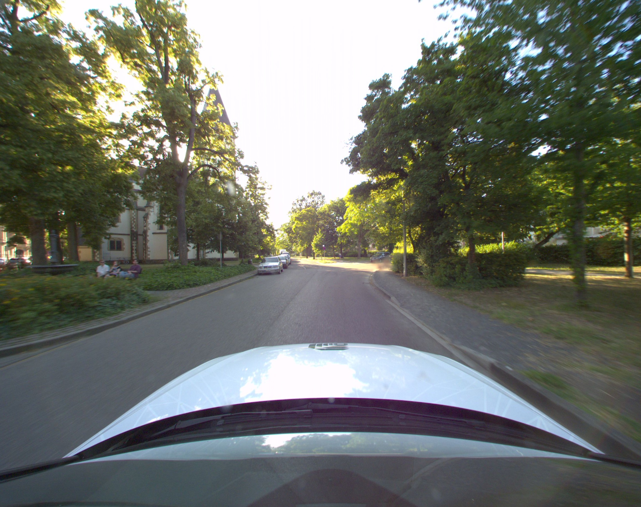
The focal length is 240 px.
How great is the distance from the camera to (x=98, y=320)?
5661mm

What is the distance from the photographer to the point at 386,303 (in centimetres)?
749

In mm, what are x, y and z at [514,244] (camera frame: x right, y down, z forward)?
(17208, -662, 21781)

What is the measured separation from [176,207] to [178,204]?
47 centimetres

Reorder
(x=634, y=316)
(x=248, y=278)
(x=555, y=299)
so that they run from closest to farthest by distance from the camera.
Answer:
(x=634, y=316)
(x=555, y=299)
(x=248, y=278)

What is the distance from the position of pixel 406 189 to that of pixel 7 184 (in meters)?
14.4

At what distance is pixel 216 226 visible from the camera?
72.0 feet

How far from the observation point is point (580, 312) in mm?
4959

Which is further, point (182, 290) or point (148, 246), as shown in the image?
point (148, 246)

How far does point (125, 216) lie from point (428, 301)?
162ft

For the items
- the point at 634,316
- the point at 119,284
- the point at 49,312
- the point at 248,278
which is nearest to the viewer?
the point at 634,316

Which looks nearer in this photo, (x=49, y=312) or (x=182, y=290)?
(x=49, y=312)

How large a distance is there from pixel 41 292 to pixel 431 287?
11.0 m

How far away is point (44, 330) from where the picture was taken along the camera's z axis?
4799 mm

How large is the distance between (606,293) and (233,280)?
15509mm

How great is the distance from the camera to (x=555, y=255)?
73.9ft

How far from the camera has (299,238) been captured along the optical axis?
66.3 m

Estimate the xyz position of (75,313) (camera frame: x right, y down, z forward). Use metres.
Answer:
(-5.69, 1.38, 5.48)

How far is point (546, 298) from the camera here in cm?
664

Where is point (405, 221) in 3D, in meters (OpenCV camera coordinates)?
(3.47, -1.30, 10.31)

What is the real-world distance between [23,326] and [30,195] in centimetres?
864

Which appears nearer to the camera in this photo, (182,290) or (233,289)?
(182,290)

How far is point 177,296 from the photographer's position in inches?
346
